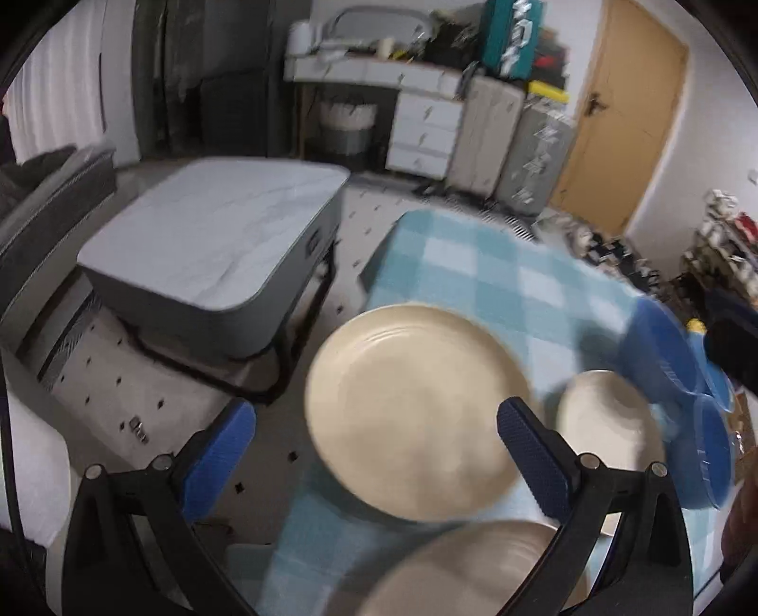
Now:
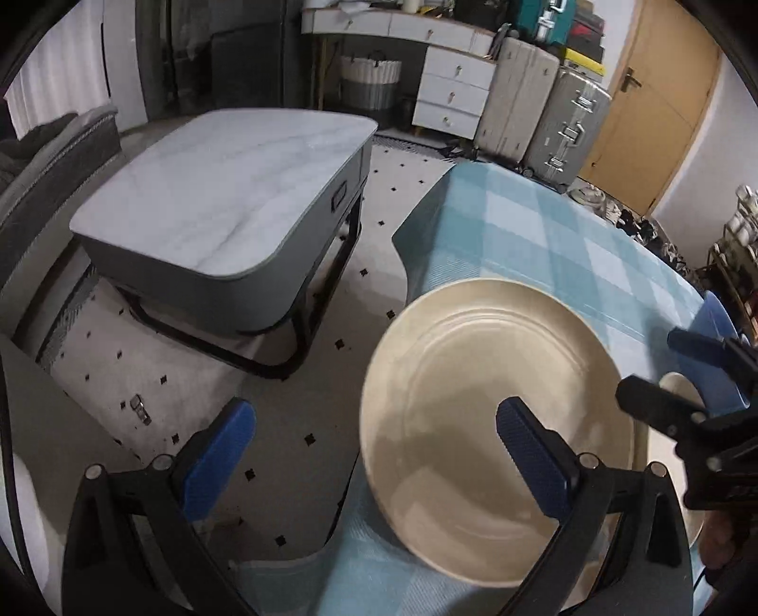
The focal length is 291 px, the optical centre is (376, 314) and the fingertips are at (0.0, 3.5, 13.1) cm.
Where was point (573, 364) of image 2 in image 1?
[487, 372]
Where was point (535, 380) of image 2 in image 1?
[453, 386]
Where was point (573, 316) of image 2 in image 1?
[483, 331]
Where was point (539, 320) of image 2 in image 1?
[455, 336]
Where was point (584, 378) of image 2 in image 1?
[498, 384]
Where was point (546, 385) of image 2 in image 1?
[464, 390]
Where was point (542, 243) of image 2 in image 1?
[472, 274]
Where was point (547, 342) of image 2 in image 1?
[462, 355]
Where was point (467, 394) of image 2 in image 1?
[392, 398]
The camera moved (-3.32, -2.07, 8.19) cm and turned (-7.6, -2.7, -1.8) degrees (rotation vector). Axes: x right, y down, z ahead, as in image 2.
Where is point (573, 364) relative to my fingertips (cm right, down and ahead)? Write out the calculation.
In image 1: (487, 372)
Lens distortion: too large to triangulate
Estimated depth ≈ 18.5 cm
Right of the camera ≈ 15.2 cm
Down from the camera ≈ 3.8 cm
From the fingertips = (right, down, depth) - fingertips = (15.2, 3.8, 18.5) - (0.0, 3.5, 13.1) = (15.2, 0.3, 5.4) cm
Would the fingertips close on that exact spot? no
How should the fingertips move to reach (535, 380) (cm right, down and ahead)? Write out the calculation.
In image 1: (453, 386)
Lens distortion: too large to triangulate
Estimated depth ≈ 17.9 cm
Right of the camera ≈ 11.2 cm
Down from the camera ≈ 4.6 cm
From the fingertips = (right, down, depth) - fingertips = (11.2, 4.6, 17.9) - (0.0, 3.5, 13.1) = (11.2, 1.1, 4.8) cm
Would the fingertips close on that exact spot? no
